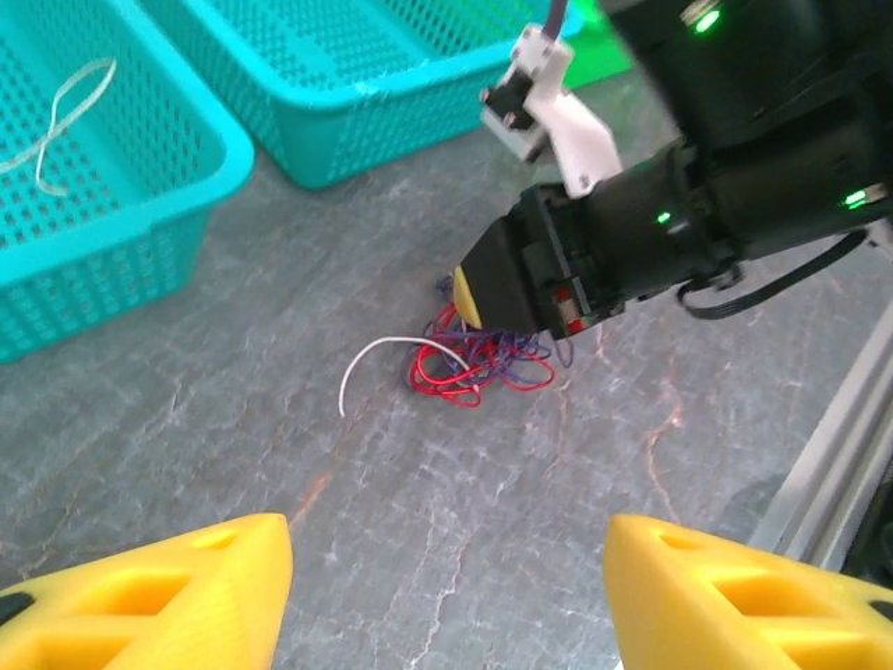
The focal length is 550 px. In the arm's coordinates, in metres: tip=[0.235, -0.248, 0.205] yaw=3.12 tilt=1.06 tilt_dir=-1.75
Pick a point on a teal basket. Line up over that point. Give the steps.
Teal basket: pixel (159, 152)
Going straight down, the gripper lands at: (341, 639)
Error right in the picture ≈ -0.131 m
Error up in the picture ≈ 0.235 m
Picture right, in the arm's axes = (cos(yaw), sin(yaw)) = (cos(3.12), sin(3.12)) = (-1.000, 0.022)
Picture up, in the arm's axes = (-sin(yaw), cos(yaw)) = (-0.022, -1.000)
Move = error right · picture right + error up · picture up = -0.131 · (-1.000, 0.022) + 0.235 · (-0.022, -1.000) = (0.126, -0.238) m
Target = tip + move = (0.235, -0.248) + (0.126, -0.238) = (0.361, -0.486) m
Length of the move = √(0.126² + (-0.238)²) = 0.269 m
Lined up before the move (within 0.02 m)? 0.269 ≥ 0.02, so no
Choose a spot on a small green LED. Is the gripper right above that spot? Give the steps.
Small green LED: pixel (705, 24)
Going straight down, the gripper lands at: (341, 639)
Error right in the picture ≈ 0.068 m
Error up in the picture ≈ 0.137 m
Picture right, in the arm's axes = (cos(yaw), sin(yaw)) = (cos(3.12), sin(3.12)) = (-1.000, 0.022)
Picture up, in the arm's axes = (-sin(yaw), cos(yaw)) = (-0.022, -1.000)
Move = error right · picture right + error up · picture up = 0.068 · (-1.000, 0.022) + 0.137 · (-0.022, -1.000) = (-0.071, -0.136) m
Target = tip + move = (0.235, -0.248) + (-0.071, -0.136) = (0.164, -0.384) m
Length of the move = √((-0.071)² + (-0.136)²) = 0.153 m
Lined up (within 0.02 m)? 0.153 ≥ 0.02, so no
